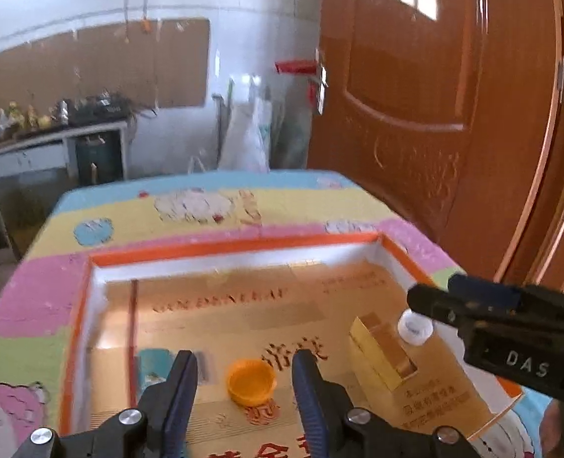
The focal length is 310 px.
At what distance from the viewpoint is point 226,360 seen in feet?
0.619

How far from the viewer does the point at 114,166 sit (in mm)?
1514

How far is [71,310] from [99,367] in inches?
3.10

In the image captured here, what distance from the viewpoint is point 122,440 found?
0.177ft

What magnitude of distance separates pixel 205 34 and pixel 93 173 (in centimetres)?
118.4

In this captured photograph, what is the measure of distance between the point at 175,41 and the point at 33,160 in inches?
45.88

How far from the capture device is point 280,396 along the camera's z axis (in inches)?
6.77

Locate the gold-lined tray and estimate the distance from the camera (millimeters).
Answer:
(349, 246), 320 millimeters

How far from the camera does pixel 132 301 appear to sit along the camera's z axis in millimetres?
228

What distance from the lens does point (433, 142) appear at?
2.135 feet

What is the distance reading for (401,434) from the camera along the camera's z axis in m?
0.068

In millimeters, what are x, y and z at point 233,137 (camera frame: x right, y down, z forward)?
(-253, -503, 1597)

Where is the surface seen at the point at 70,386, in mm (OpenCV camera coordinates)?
(-122, 87, 128)

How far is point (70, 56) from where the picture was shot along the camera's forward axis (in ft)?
4.614

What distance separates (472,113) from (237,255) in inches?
23.38

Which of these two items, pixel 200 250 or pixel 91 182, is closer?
pixel 200 250

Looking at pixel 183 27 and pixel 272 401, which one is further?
pixel 183 27

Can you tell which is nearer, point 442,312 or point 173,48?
point 442,312
